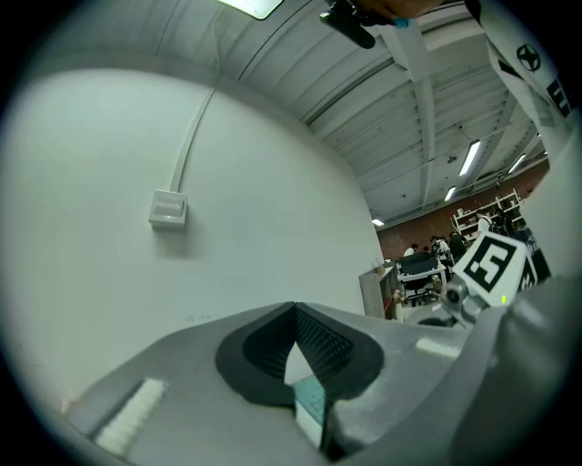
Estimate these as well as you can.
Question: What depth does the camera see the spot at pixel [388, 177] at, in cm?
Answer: Roughly 230.1 cm from the viewpoint.

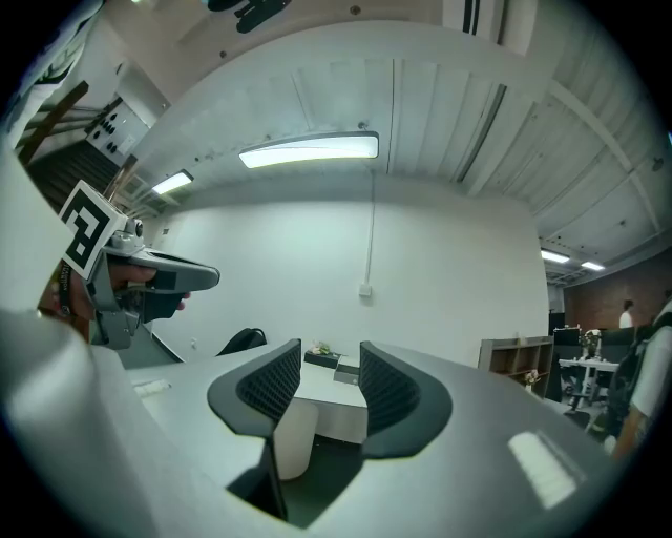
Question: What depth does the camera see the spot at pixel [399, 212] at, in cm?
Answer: Roughly 133.4 cm from the viewpoint.

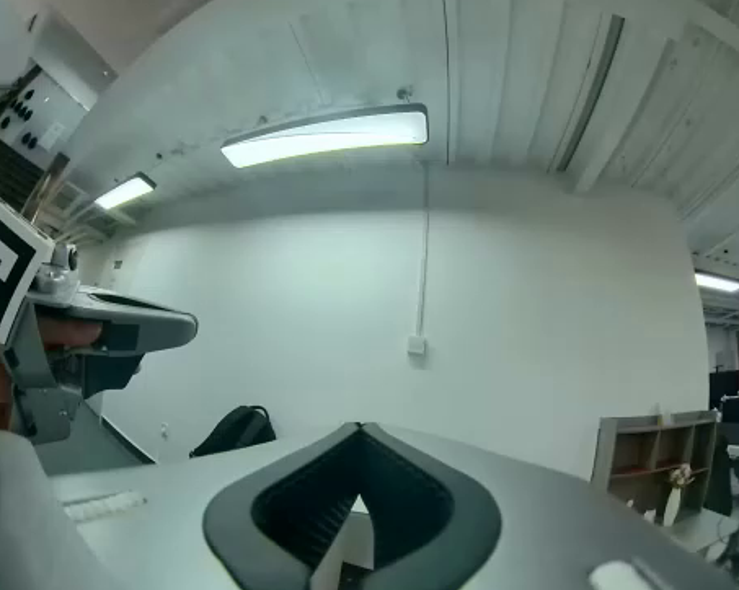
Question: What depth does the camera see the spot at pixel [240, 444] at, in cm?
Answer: Roughly 101.1 cm from the viewpoint.

